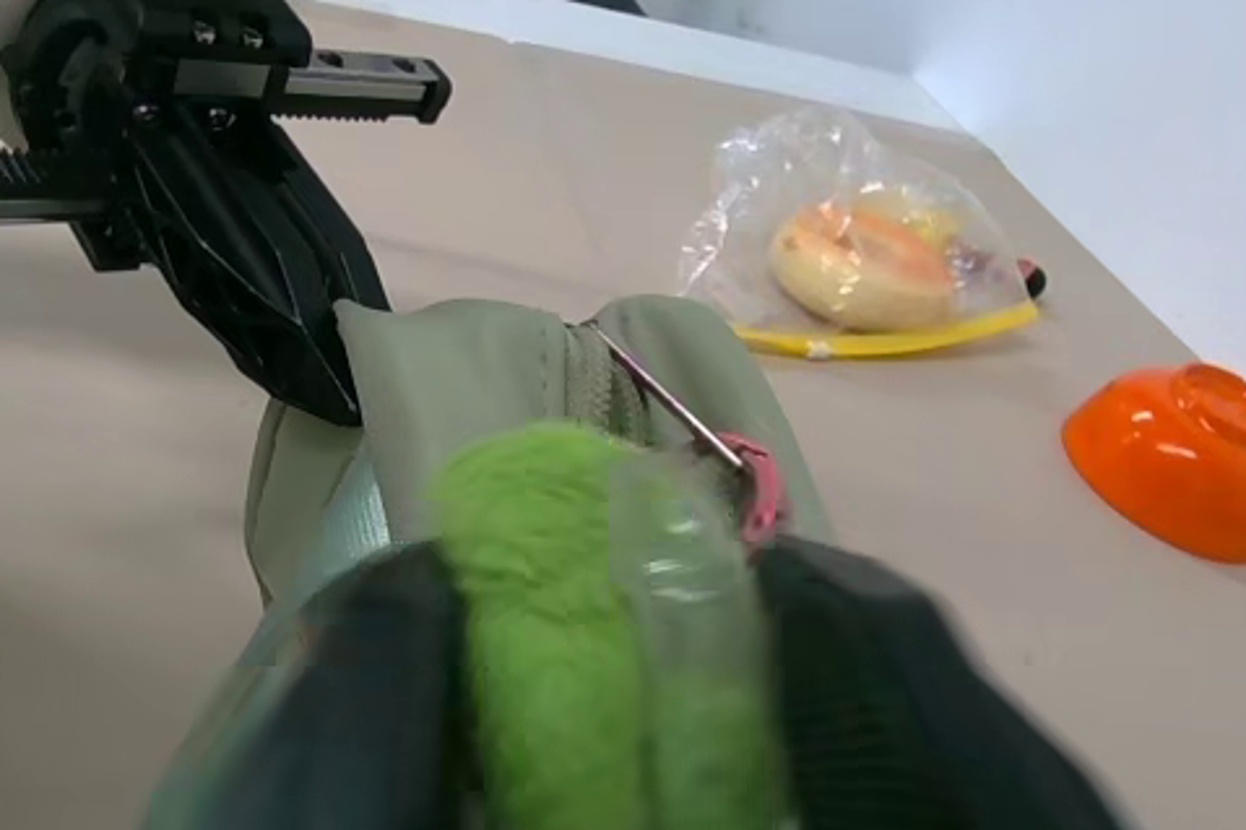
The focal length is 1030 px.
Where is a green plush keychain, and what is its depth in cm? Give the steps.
Position in the image: (615, 615)
Edge pixels: (484, 791), (770, 733)
Size in pixels = √((770 - 484)² + (791 - 733)²) = 292 px
Real size ≈ 2.4 cm
Distance = focal length · real size / size in pixels = 1030 · 2.4 / 292 = 8.5 cm
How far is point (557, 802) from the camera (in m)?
0.078
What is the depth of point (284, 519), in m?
0.190
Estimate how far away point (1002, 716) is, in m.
0.072
